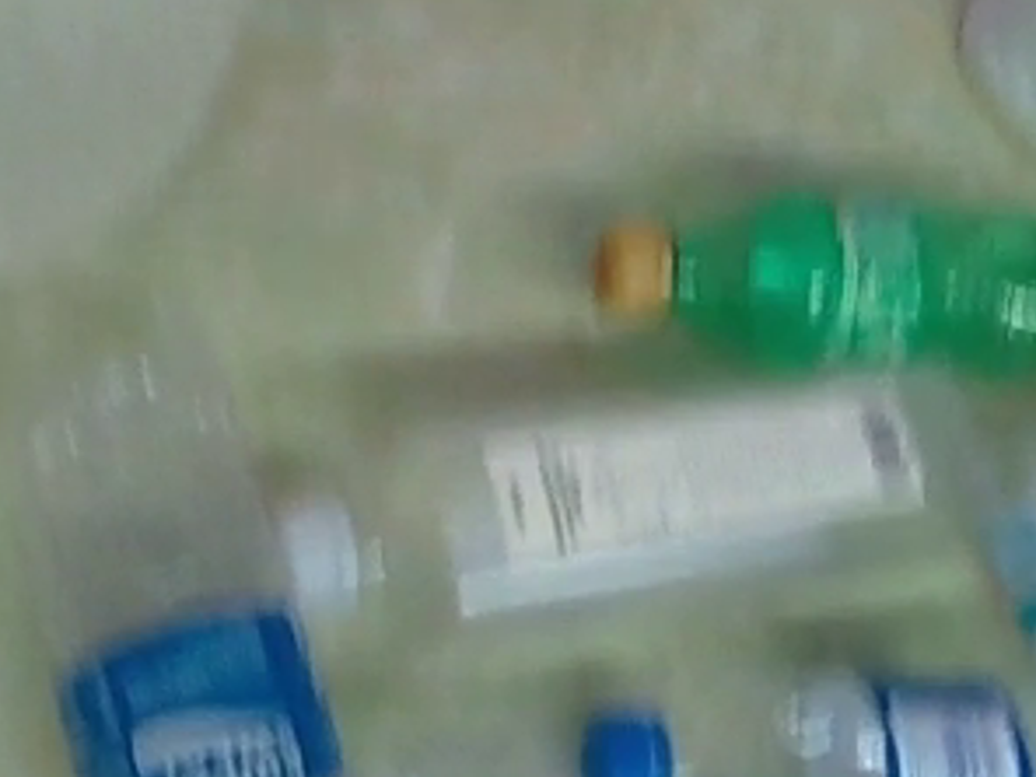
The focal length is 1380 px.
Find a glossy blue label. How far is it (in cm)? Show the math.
Location: (197, 726)
Endpoints: (74, 762), (317, 684)
Apparent span = sqrt((317 - 74)^2 + (762 - 684)^2) = 255 px
Real span: about 6.0 cm
Distance from the camera = focal length * real span / apparent span = 1380 * 6.0 / 255 = 32.5 cm
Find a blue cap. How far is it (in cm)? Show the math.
Location: (624, 736)
Endpoints: (582, 768), (673, 768)
Apparent span = 673 - 582 = 91 px
Real span: about 2.4 cm
Distance from the camera = focal length * real span / apparent span = 1380 * 2.4 / 91 = 36.4 cm
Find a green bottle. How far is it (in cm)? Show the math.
Location: (803, 281)
Endpoints: (842, 364), (849, 199)
Apparent span = sqrt((849 - 842)^2 + (364 - 199)^2) = 165 px
Real span: about 5.0 cm
Distance from the camera = focal length * real span / apparent span = 1380 * 5.0 / 165 = 41.8 cm
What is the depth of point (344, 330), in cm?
43.2
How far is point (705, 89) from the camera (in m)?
0.501
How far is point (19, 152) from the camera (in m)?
0.341
